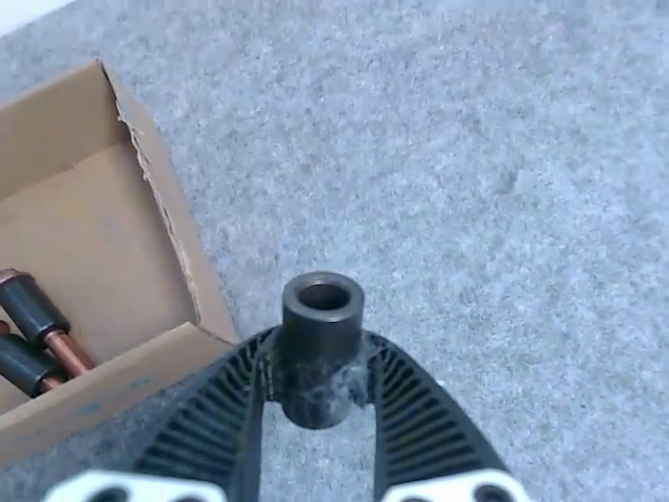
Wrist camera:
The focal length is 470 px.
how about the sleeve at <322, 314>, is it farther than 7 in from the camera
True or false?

false

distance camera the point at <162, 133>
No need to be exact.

~0.28 m

